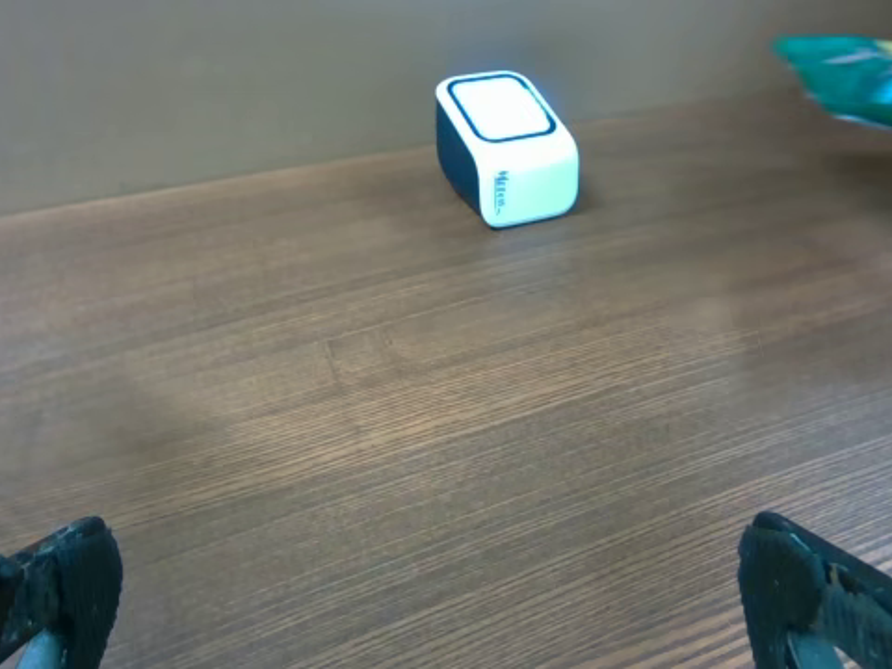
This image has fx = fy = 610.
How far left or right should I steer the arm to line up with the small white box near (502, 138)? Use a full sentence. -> The left/right displacement of the small white box relative to the tool tip is 2.1 inches to the right.
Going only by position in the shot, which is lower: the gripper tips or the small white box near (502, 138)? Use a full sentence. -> The gripper tips are lower in the shot.
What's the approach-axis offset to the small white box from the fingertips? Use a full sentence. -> In the gripper's forward direction, the gap from the tips to the small white box measures 16.3 inches.
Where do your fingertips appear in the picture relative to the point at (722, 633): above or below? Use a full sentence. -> In the picture, the fingertips are above the point at (722, 633).
